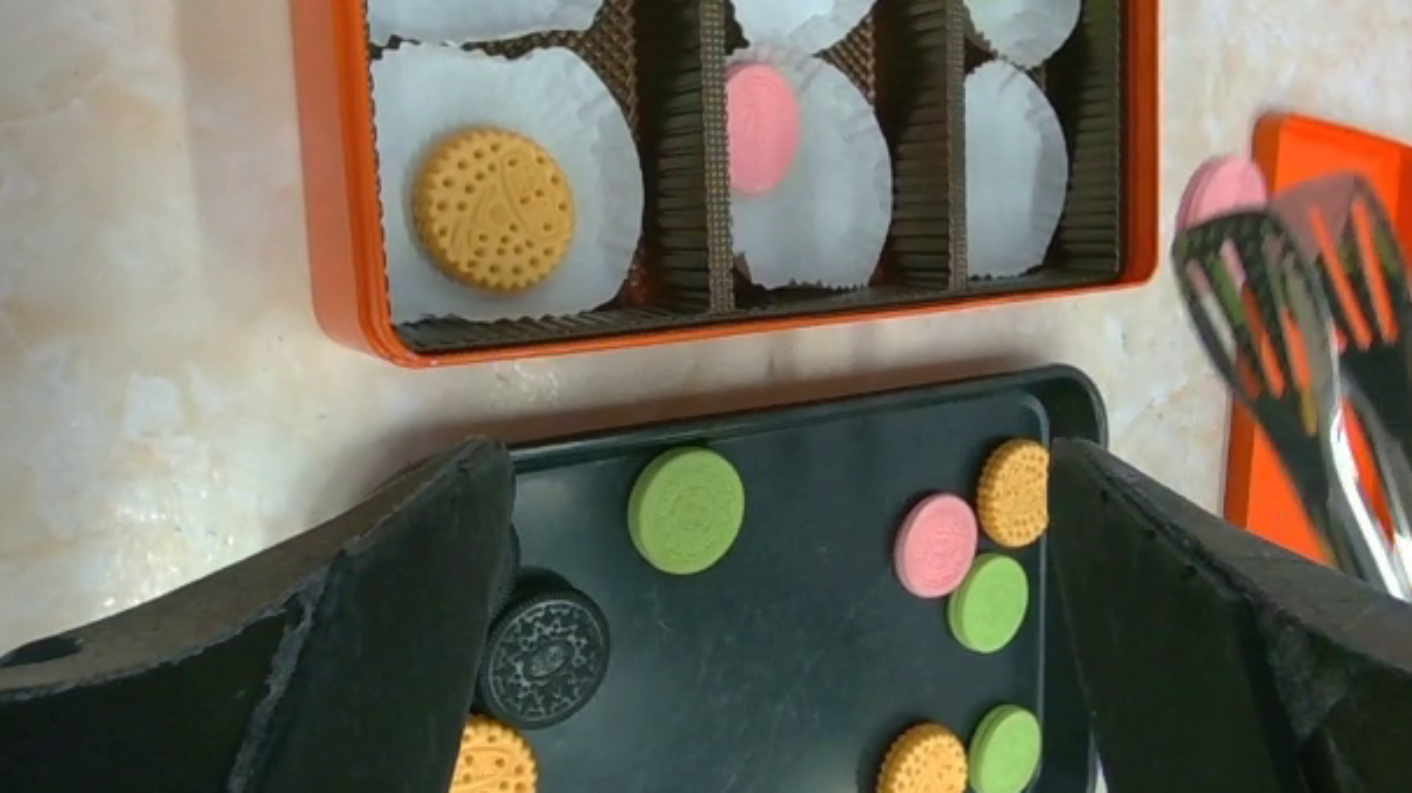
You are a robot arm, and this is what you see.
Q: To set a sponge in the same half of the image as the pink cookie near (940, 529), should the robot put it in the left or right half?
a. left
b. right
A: b.
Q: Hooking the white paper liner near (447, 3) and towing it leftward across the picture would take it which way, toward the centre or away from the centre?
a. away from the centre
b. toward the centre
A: a.
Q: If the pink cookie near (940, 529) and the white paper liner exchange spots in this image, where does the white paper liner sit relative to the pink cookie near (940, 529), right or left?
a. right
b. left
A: a.
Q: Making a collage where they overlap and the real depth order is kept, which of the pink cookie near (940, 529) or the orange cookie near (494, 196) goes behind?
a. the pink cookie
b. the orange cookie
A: a.
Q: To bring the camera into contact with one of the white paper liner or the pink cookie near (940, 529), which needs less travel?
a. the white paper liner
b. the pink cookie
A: a.
